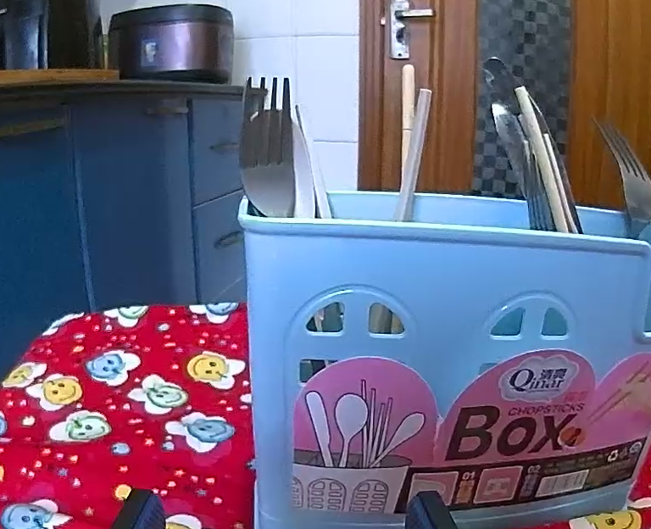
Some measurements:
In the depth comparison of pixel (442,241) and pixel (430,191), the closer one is pixel (442,241).
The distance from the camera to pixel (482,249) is 15.8 cm.
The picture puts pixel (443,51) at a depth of 125.5 cm.
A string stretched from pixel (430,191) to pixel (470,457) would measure 123.6 cm.
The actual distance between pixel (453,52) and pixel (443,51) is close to 2.6 cm.
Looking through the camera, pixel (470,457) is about 18.0 cm away.
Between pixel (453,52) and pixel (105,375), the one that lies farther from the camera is pixel (453,52).
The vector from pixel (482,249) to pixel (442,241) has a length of 1.4 cm.
